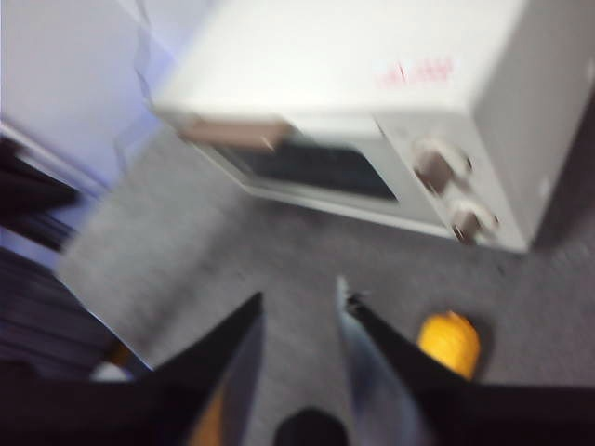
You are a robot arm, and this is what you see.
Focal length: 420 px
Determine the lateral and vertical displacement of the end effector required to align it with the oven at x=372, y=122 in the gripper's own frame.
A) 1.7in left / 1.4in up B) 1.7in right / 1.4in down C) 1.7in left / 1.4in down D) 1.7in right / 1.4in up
D)

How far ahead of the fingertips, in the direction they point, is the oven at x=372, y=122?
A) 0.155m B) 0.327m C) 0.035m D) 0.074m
A)

